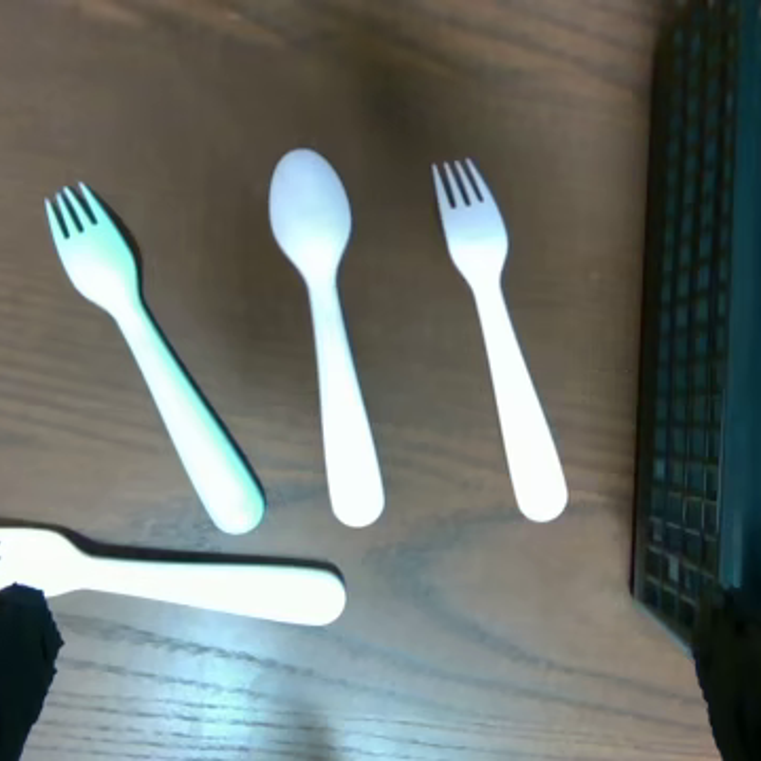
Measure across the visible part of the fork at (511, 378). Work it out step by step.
True size ≈ 15.9 cm
Edges: (458, 162), (547, 519)
Size in the image = √((547 − 458)² + (519 − 162)²) = 368 px
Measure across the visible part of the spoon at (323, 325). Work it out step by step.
True size ≈ 16.1 cm
Edges: (301, 148), (349, 526)
Size in the image = √((349 − 301)² + (526 − 148)²) = 381 px
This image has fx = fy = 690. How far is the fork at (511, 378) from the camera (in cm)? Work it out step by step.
Distance = focal length × true size ÷ size in the image = 690 × 15.9 ÷ 368 = 29.8 cm
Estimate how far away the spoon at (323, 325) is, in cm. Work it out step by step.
Distance = focal length × true size ÷ size in the image = 690 × 16.1 ÷ 381 = 29.2 cm
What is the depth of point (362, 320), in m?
0.292
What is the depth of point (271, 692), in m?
0.281
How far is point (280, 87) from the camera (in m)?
0.294
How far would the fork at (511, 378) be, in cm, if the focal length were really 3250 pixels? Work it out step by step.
Distance = focal length × true size ÷ size in the image = 3250 × 15.9 ÷ 368 = 140.4 cm
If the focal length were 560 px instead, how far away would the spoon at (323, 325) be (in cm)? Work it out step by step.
Distance = focal length × true size ÷ size in the image = 560 × 16.1 ÷ 381 = 23.7 cm
